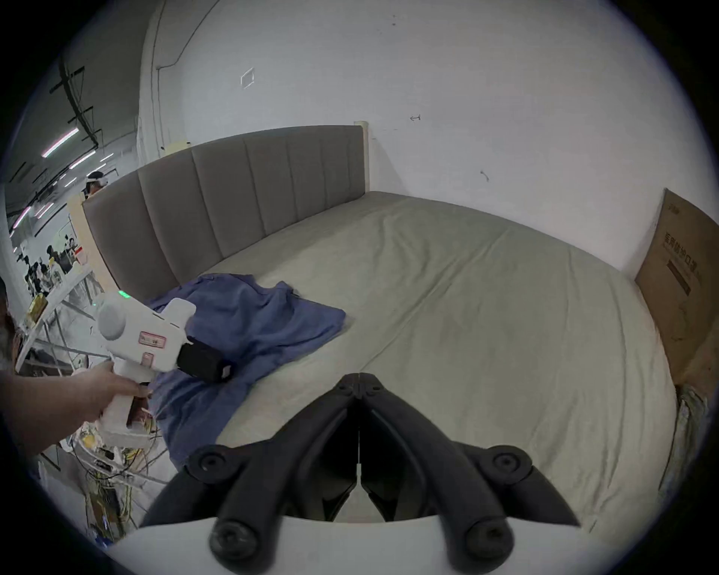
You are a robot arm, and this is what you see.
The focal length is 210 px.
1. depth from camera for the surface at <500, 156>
63 cm
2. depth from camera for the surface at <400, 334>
33 cm
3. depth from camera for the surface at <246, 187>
54 cm
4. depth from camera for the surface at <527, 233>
64 cm
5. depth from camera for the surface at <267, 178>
58 cm
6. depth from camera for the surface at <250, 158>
51 cm
